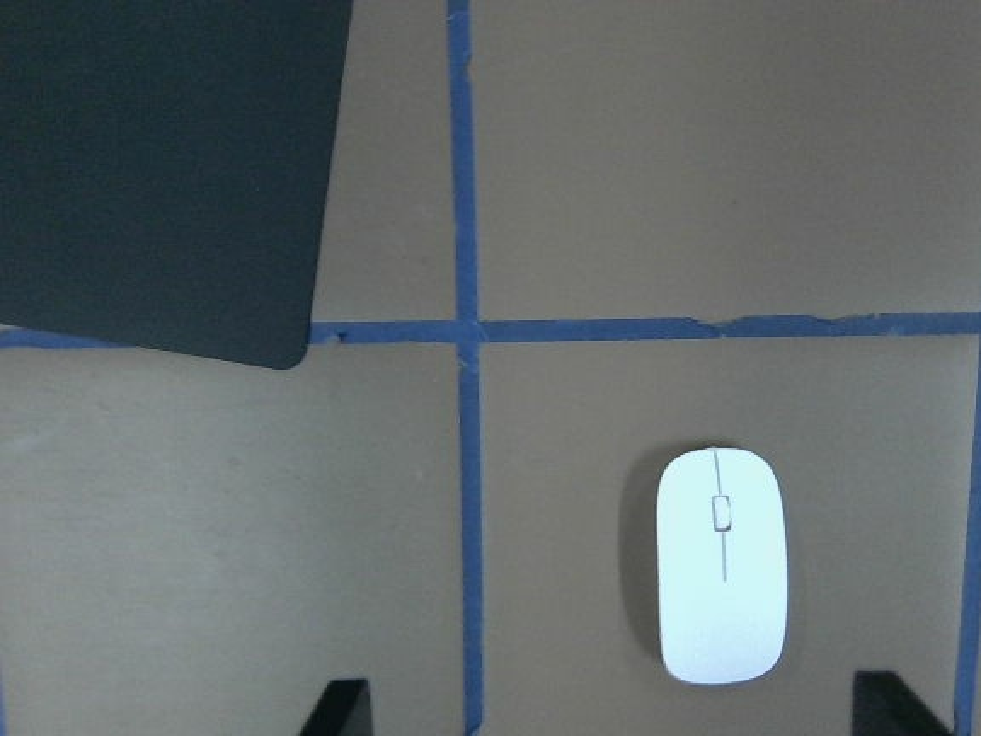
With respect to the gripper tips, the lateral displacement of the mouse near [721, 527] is 0.06 m to the right.
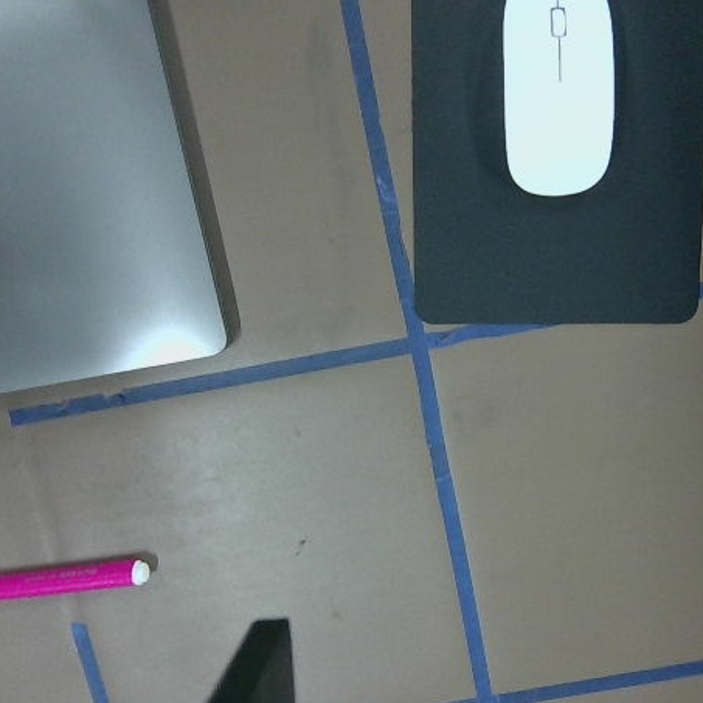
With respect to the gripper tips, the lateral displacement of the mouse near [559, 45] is 0.04 m to the right.
